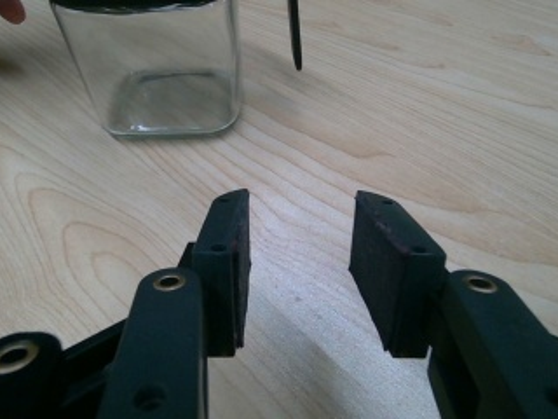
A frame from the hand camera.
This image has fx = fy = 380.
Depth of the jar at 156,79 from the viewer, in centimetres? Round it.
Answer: 17 centimetres.
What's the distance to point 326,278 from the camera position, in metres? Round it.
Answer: 0.14 metres.
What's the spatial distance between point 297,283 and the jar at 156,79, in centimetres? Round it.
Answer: 11 centimetres.
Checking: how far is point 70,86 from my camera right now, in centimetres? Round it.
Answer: 22 centimetres.
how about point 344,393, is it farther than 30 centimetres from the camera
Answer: No.
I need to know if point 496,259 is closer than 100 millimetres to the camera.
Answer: No.
